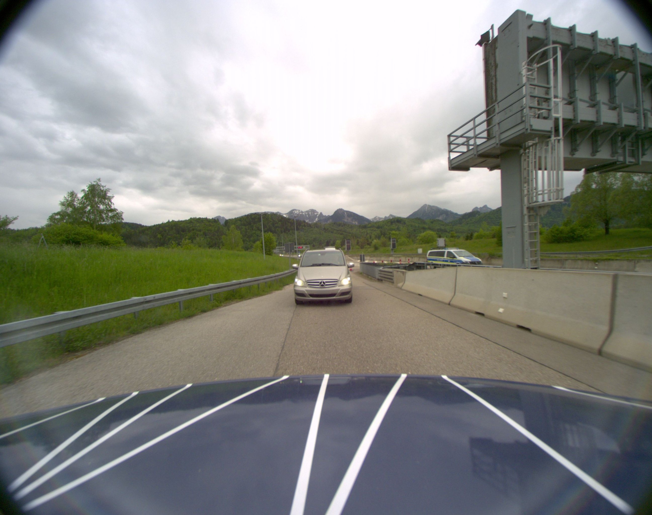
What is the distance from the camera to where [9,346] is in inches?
125

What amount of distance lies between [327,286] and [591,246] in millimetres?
45913

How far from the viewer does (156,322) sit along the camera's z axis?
552 cm

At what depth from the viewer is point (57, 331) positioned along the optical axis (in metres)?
3.67

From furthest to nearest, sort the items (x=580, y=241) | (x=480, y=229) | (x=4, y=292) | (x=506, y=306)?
(x=480, y=229) > (x=580, y=241) > (x=4, y=292) > (x=506, y=306)

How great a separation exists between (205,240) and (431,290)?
3945cm

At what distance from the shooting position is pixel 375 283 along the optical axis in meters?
13.8

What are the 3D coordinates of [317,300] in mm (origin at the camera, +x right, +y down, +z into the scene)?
(-279, 1206, 6835)

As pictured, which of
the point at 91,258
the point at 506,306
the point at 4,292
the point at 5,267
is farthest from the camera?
the point at 91,258

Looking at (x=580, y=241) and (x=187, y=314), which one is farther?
(x=580, y=241)

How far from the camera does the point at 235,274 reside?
48.1ft

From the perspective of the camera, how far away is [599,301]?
11.0 feet

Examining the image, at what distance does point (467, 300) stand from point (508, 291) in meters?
1.32

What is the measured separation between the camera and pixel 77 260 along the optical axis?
28.0 feet

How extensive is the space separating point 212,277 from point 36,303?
6385 mm

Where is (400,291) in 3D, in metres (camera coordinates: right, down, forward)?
(3.29, 1.41, 10.26)

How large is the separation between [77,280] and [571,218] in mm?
61757

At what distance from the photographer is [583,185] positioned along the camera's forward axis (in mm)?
38144

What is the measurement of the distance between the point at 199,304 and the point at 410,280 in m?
8.30

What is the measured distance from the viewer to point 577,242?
36505mm

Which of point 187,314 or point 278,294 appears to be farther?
point 278,294

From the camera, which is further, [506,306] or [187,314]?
[187,314]

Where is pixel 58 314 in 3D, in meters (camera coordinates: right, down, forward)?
(-6.56, 1.32, 5.60)
